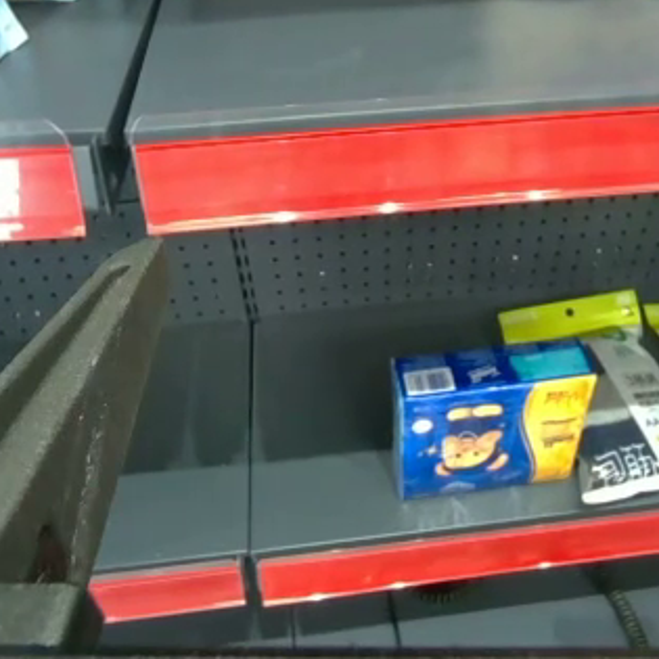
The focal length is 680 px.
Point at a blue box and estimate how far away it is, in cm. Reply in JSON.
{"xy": [492, 400], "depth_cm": 54.6}
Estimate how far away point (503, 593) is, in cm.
94.8
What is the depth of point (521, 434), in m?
0.581
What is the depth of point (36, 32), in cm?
37.4
